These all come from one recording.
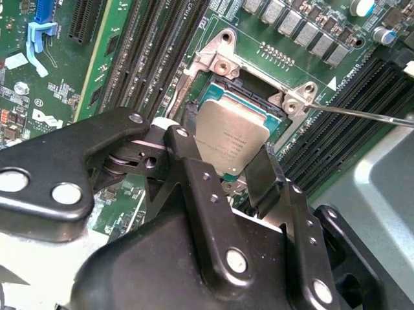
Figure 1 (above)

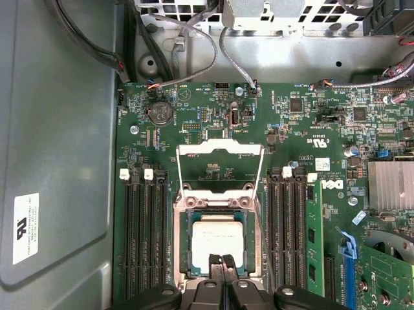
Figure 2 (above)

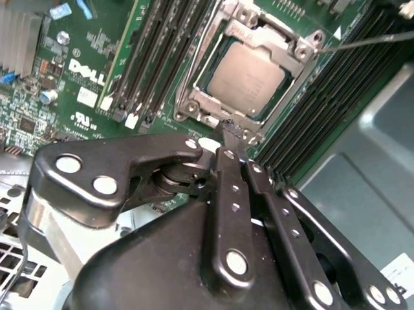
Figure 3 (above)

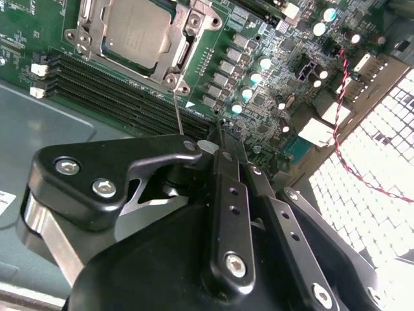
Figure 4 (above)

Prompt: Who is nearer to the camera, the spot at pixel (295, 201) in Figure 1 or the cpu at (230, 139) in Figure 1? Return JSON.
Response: {"result": "spot at pixel (295, 201) in Figure 1"}

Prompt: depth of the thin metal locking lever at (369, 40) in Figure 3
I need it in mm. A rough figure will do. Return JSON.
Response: {"result_mm": 132}

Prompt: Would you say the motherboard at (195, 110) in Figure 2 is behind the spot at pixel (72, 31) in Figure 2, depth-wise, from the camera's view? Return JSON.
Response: {"result": true}

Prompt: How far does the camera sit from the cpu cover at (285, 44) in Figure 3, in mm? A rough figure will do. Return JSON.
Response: {"result_mm": 164}

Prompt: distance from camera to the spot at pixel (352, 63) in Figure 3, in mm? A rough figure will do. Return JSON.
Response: {"result_mm": 174}

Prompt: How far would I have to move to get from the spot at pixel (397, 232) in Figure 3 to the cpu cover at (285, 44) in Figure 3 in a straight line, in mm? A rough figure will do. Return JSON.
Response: {"result_mm": 127}

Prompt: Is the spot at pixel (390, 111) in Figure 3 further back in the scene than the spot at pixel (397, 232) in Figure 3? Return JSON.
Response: {"result": true}

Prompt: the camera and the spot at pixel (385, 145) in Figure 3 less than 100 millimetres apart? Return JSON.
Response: {"result": false}

